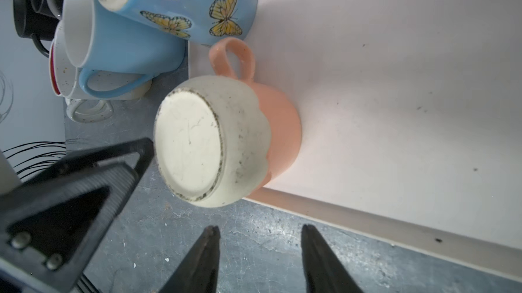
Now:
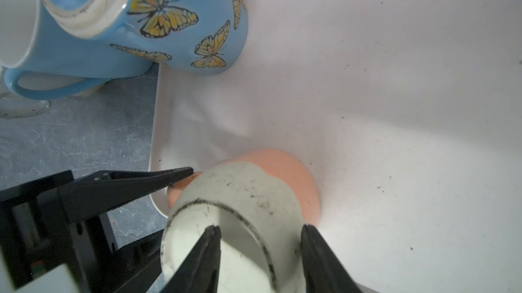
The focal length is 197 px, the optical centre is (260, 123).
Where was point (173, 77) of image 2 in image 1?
[201, 61]
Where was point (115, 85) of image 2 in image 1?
[158, 85]
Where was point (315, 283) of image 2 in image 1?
on the gripper
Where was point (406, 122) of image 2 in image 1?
[438, 25]
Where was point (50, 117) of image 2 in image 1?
[115, 127]
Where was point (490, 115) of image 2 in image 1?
out of view
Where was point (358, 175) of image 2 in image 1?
[392, 100]
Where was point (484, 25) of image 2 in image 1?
out of view
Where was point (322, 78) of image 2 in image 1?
[335, 12]
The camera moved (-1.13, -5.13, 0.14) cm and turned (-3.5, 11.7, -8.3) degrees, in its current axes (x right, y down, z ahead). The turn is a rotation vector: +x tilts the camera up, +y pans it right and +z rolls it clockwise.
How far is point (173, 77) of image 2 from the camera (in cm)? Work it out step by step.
In image 1: (201, 61)
Lens distortion: small
Corrected for the turn = (201, 61) rotated by (3.5, -11.7, 8.3) degrees = (164, 30)
Disparity in y = 30 − 77 = -47 px
Pixels from centre = 30 − 123 = -93 px
Depth = (focal length × move down − pixels from centre × move ahead) / disparity = (197 × (-5.13) − (-93) × 0.14) / (-47) = (-1010.61 − (-13.02)) / (-47) = -997.59 / (-47) = 21.2 cm
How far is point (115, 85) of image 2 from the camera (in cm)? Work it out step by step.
In image 1: (158, 85)
Lens distortion: small
Corrected for the turn = (158, 85) rotated by (3.5, -11.7, 8.3) degrees = (107, 46)
Disparity in y = 46 − 85 = -39 px
Pixels from centre = 46 − 123 = -77 px
Depth = (focal length × move down − pixels from centre × move ahead) / disparity = (197 × (-5.13) − (-77) × 0.14) / (-39) = (-1010.61 − (-10.78)) / (-39) = -999.83 / (-39) = 25.6 cm
